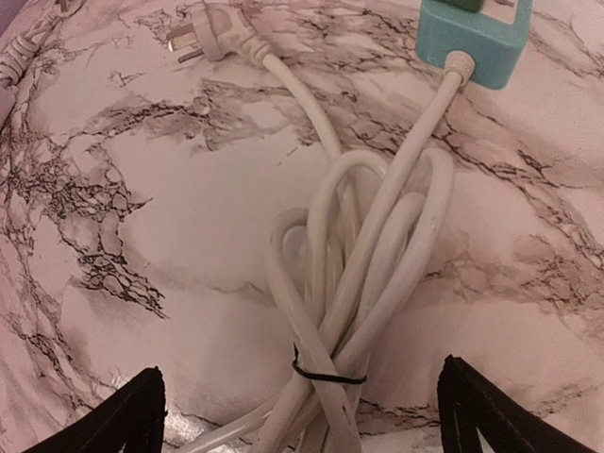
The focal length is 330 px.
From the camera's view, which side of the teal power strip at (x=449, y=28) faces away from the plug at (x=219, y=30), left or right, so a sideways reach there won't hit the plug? right
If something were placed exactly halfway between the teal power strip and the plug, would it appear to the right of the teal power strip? no
